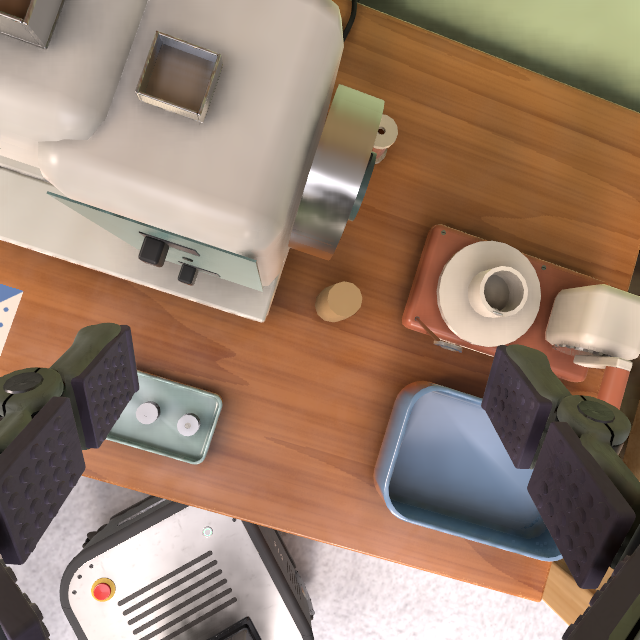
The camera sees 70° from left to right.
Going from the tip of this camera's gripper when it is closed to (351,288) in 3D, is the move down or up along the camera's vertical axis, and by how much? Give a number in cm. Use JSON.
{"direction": "up", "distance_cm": 4.0}

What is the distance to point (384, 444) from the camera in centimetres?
45.9

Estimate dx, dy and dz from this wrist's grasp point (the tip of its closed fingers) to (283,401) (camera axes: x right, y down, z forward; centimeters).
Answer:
(-3.5, 6.9, 32.6)

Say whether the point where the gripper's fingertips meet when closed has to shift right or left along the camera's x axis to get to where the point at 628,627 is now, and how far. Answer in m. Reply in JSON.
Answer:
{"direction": "right", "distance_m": 0.045}

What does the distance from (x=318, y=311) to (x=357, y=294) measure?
73mm

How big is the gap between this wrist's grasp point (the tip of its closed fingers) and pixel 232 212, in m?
0.092

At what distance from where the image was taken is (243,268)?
256 mm

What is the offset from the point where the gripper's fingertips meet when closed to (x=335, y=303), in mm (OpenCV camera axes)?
(15, -28, 248)

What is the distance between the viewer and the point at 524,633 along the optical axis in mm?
1271

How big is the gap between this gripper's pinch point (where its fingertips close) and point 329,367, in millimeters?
334

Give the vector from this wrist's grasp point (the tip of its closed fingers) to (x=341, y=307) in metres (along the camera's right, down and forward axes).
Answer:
(0.020, -0.024, 0.249)

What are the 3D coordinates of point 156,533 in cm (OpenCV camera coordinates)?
(-33.5, 43.7, 94.1)

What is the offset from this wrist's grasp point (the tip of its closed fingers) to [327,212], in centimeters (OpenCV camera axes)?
(0.6, -6.7, 8.8)

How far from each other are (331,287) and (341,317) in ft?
0.092

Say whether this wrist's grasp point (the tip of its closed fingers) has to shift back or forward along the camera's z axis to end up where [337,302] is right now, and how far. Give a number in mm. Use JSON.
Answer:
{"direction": "forward", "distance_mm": 248}

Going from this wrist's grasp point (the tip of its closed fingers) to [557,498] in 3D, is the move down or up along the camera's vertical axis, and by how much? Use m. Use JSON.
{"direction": "down", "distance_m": 0.025}

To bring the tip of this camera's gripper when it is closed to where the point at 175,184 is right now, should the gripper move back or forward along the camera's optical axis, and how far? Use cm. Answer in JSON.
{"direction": "forward", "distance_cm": 5.6}

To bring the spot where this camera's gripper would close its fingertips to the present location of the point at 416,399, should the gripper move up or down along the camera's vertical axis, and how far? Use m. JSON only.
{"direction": "down", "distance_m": 0.061}

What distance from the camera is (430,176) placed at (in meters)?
0.487

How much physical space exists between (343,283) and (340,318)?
3.6 centimetres
